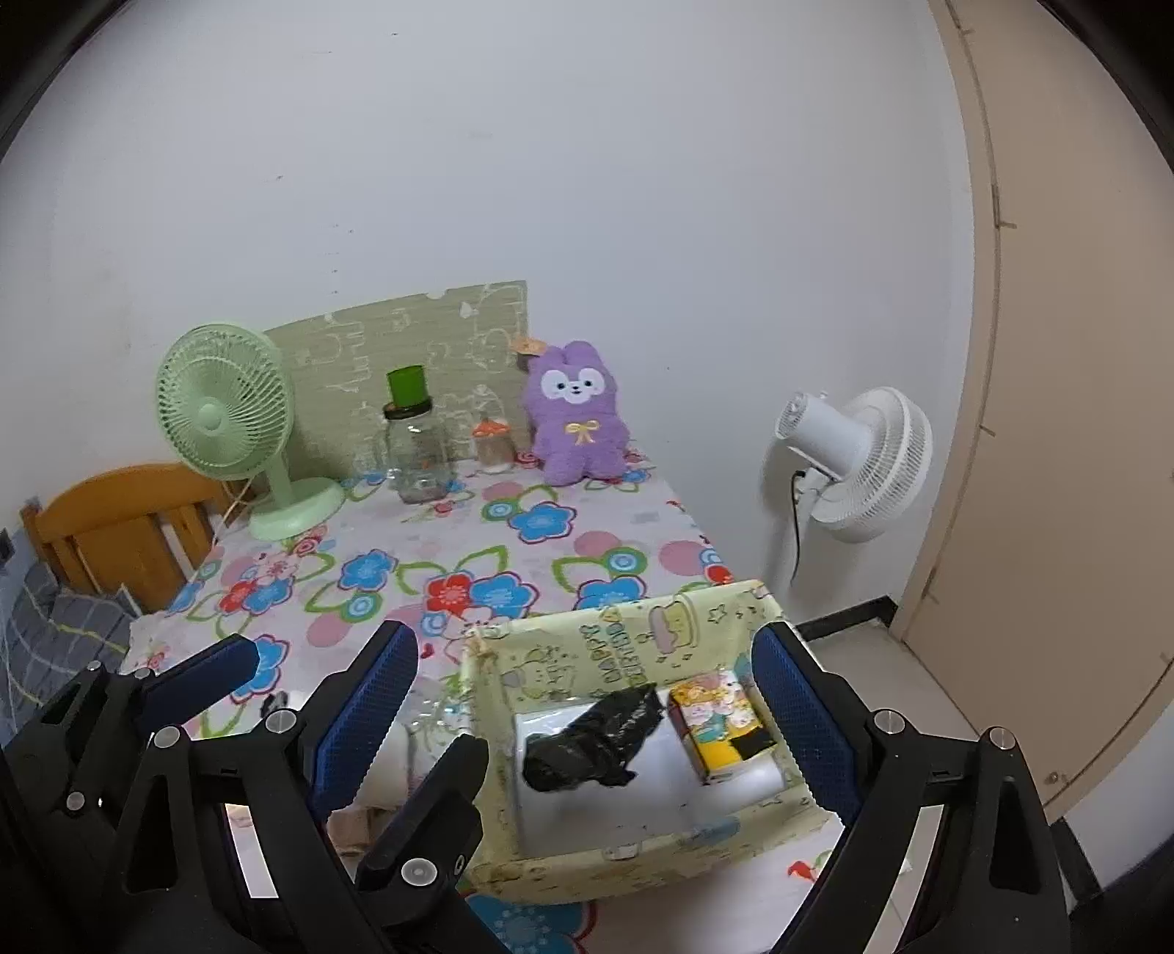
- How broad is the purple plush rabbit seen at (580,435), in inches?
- roughly 4.7 in
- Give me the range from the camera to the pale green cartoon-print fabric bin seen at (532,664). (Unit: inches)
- 10.8 in or so.
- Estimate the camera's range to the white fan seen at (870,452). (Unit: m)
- Roughly 0.633 m from the viewpoint.
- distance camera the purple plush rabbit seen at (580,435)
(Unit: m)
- 0.614 m or so.
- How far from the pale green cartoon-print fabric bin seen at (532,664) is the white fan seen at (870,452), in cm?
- approx 64.5 cm
